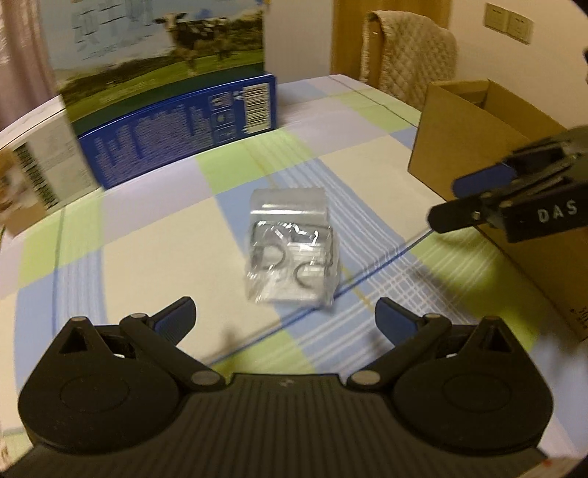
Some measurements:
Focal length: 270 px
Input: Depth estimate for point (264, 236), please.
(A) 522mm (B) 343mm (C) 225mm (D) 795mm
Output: (C)
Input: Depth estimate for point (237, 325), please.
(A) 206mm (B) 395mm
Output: (A)
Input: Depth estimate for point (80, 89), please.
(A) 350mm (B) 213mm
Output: (B)
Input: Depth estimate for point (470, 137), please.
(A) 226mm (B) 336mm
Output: (A)
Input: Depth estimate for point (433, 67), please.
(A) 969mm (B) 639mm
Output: (B)
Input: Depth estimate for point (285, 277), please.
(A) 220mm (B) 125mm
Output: (A)
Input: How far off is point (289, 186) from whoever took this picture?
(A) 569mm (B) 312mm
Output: (B)
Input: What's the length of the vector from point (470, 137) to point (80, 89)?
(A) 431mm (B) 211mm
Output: (A)
